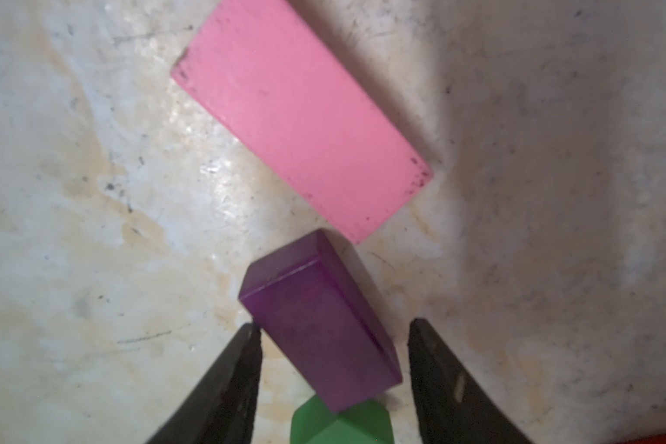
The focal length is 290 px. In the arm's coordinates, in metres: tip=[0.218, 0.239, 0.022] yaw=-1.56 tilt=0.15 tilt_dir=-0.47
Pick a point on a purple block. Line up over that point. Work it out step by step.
Purple block: at (308, 306)
Going straight down, the gripper lands at: (331, 344)
Offset right in the image ~ -0.008 m
Offset up in the image ~ 0.015 m
Image right, in the arm's axes = (cos(yaw), sin(yaw)) = (cos(-1.56), sin(-1.56)) = (0.011, -1.000)
Image up, in the arm's axes = (-sin(yaw), cos(yaw)) = (1.000, 0.011)
Move = offset right * image right + offset up * image up = -0.008 * (0.011, -1.000) + 0.015 * (1.000, 0.011) = (0.015, 0.008) m
Target = tip + move = (0.218, 0.239) + (0.015, 0.008) = (0.233, 0.247) m
Length of the move = sqrt(0.015**2 + 0.008**2) = 0.017 m
Lined up to begin with (within 0.02 m)? 0.017 < 0.02, so yes
